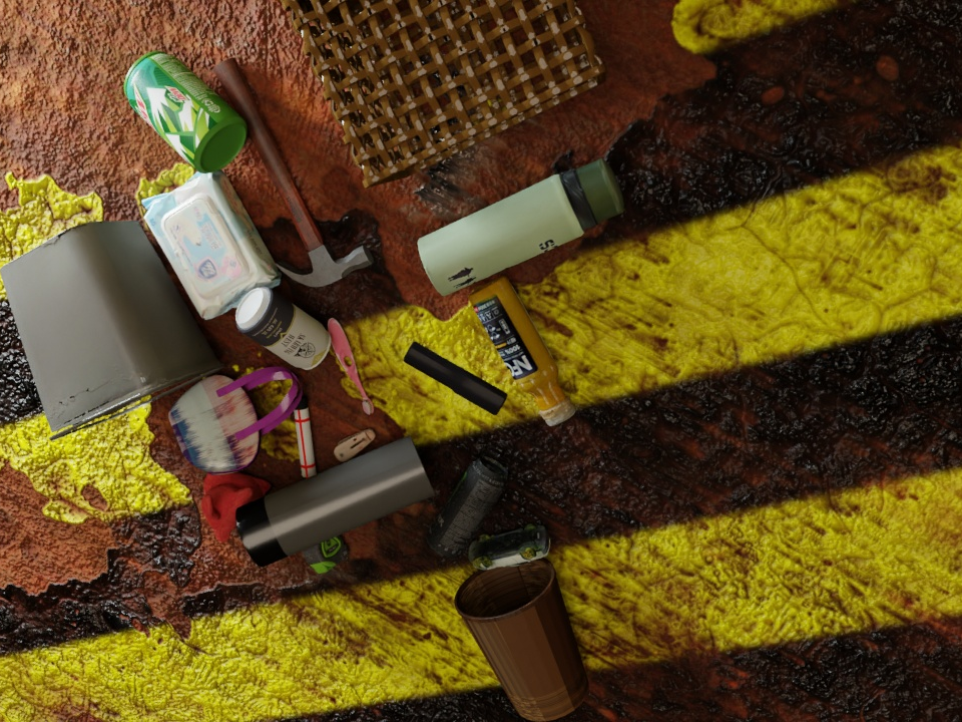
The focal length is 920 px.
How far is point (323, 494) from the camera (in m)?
1.122
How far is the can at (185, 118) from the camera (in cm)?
110.9
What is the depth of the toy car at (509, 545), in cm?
117.3
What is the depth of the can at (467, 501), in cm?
117.0
